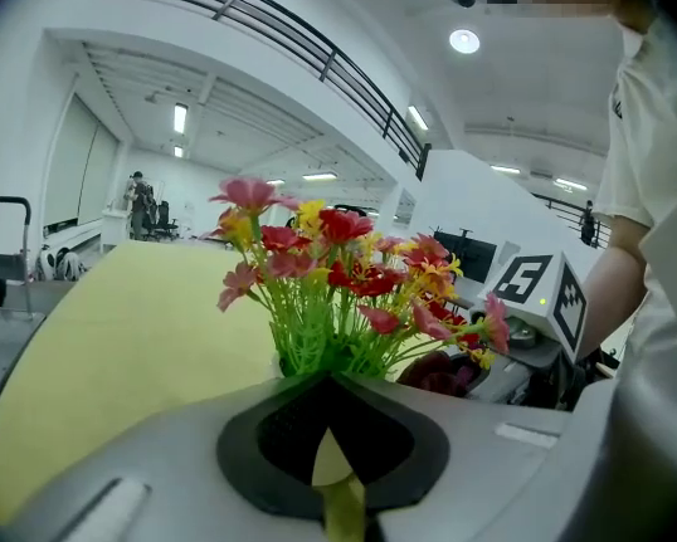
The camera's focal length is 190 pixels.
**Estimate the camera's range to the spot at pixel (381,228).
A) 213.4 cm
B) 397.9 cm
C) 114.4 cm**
B

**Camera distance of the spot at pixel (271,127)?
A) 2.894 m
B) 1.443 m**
A

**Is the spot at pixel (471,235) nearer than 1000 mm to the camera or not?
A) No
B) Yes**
A

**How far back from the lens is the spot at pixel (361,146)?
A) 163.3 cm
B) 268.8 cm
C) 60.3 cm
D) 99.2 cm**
B

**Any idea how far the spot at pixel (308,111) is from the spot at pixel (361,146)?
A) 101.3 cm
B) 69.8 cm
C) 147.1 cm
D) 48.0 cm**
A

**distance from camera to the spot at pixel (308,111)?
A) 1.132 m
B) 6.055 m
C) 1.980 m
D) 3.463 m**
C

